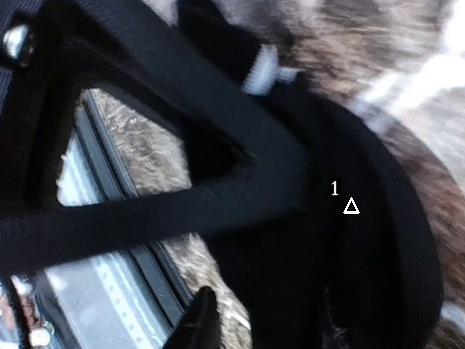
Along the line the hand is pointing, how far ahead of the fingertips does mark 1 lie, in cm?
0.9 cm.
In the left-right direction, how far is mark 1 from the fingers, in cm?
1.9 cm right.
